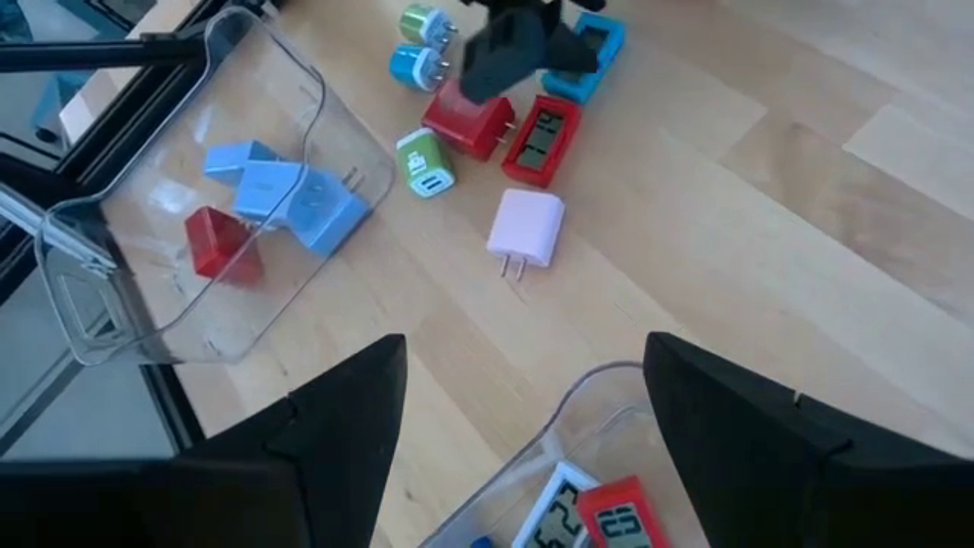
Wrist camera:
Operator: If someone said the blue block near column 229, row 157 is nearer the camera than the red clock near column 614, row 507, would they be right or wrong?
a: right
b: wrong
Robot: b
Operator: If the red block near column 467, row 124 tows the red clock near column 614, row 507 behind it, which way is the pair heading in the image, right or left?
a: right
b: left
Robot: b
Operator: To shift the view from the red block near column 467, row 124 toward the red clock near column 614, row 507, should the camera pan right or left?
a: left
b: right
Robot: b
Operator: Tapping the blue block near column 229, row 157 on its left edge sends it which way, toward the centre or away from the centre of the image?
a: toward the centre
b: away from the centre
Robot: a
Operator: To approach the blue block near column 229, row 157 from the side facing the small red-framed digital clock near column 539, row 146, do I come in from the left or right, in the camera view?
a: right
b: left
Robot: a
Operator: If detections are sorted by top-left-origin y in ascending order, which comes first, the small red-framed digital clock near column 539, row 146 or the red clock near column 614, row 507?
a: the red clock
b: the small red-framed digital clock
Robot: b
